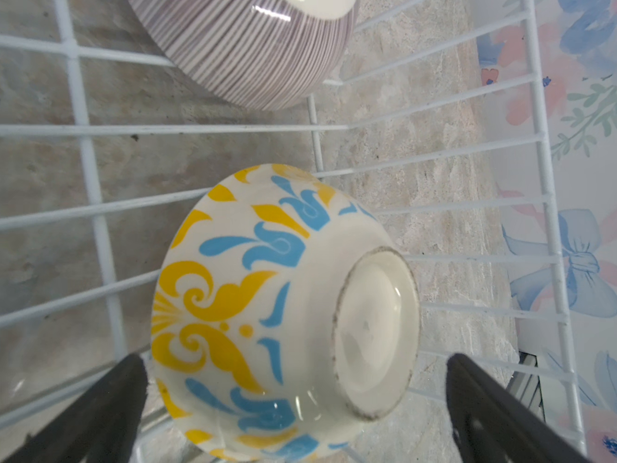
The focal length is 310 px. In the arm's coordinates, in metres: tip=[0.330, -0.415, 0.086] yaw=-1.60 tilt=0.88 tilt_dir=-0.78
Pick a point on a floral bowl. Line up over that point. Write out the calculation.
Floral bowl: pixel (244, 316)
Going straight down, the gripper lands at: (293, 373)
Gap right in the image ≈ -0.010 m
Gap up in the image ≈ 0.015 m
Image right, in the arm's axes = (cos(yaw), sin(yaw)) = (cos(-1.60), sin(-1.60)) = (-0.029, -1.000)
Image up, in the arm's axes = (-sin(yaw), cos(yaw)) = (1.000, -0.029)
Move = gap right × image right + gap up × image up = -0.010 × (-0.029, -1.000) + 0.015 × (1.000, -0.029) = (0.015, 0.010) m
New position = tip + move = (0.330, -0.415) + (0.015, 0.010) = (0.345, -0.405) m
Length of the move = √(0.015² + 0.010²) = 0.018 m
Lined up before the move (within 0.02 m)? 0.018 < 0.02, so yes
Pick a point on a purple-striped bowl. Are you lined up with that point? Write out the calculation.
Purple-striped bowl: pixel (235, 30)
Going straight down, the gripper lands at: (293, 373)
Gap right in the image ≈ -0.017 m
Gap up in the image ≈ 0.104 m
Image right, in the arm's axes = (cos(yaw), sin(yaw)) = (cos(-1.60), sin(-1.60)) = (-0.029, -1.000)
Image up, in the arm's axes = (-sin(yaw), cos(yaw)) = (1.000, -0.029)
Move = gap right × image right + gap up × image up = -0.017 × (-0.029, -1.000) + 0.104 × (1.000, -0.029) = (0.104, 0.014) m
New position = tip + move = (0.330, -0.415) + (0.104, 0.014) = (0.434, -0.401) m
Length of the move = √(0.104² + 0.014²) = 0.105 m
Lined up (within 0.02 m)? 0.105 ≥ 0.02, so no
